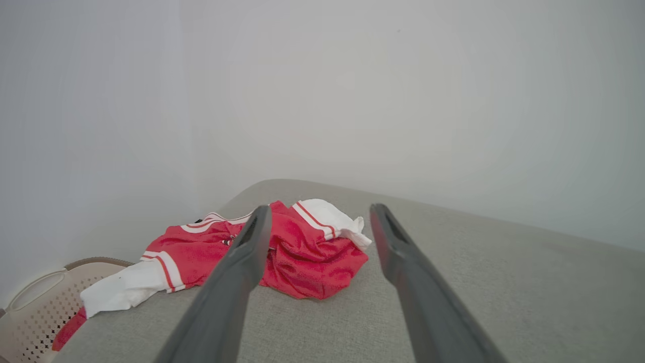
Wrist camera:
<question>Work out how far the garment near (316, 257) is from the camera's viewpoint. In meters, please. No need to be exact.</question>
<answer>0.26m</answer>
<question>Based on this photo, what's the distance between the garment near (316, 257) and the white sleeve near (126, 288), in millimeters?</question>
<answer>212mm</answer>
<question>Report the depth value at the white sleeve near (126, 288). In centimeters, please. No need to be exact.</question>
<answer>26cm</answer>
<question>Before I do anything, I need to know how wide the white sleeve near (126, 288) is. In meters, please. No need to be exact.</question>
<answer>0.04m</answer>
